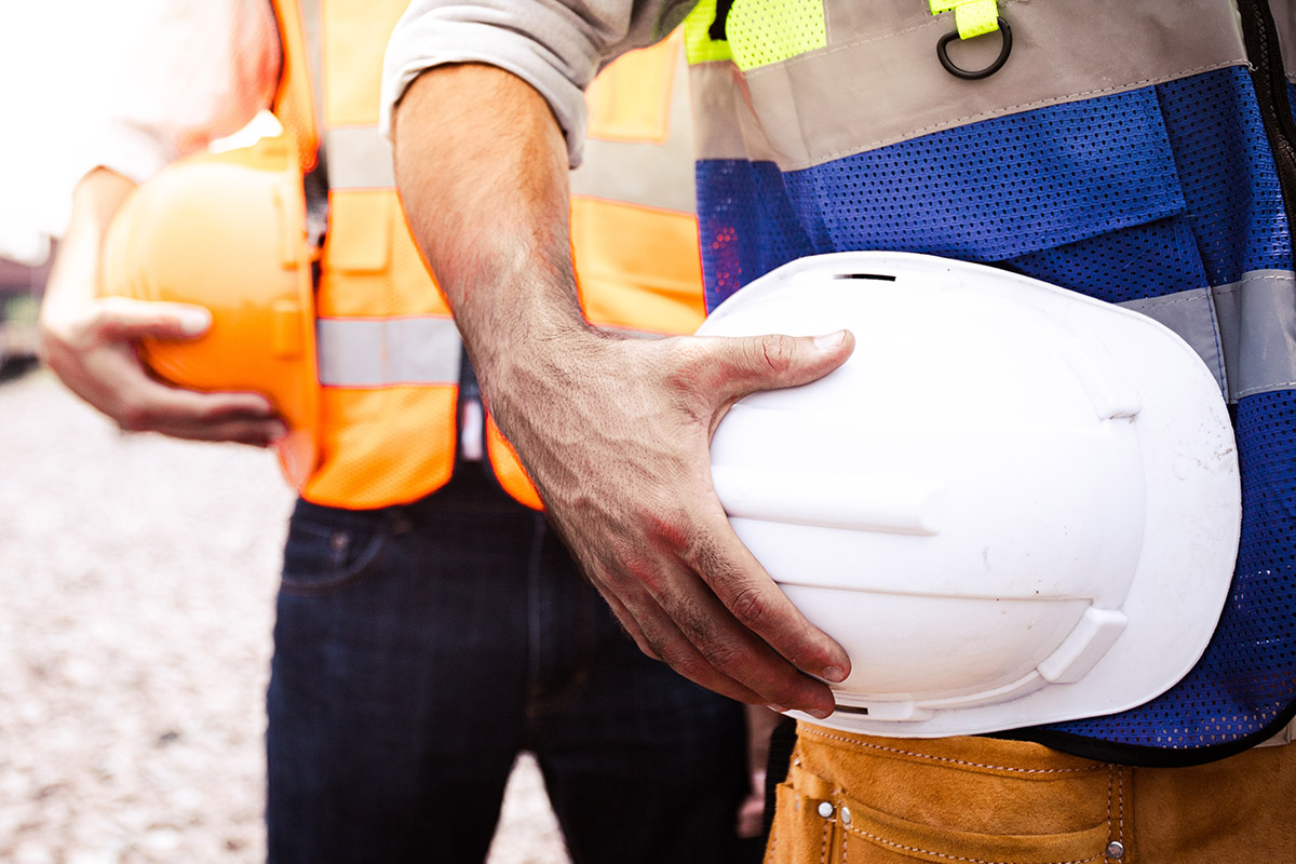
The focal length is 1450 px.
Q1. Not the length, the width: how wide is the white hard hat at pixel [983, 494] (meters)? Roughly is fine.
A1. 0.22

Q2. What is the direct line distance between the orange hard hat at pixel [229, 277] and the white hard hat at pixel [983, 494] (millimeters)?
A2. 662

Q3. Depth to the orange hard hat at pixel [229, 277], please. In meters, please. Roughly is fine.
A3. 1.08

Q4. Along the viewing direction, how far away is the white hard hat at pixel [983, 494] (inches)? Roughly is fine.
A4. 24

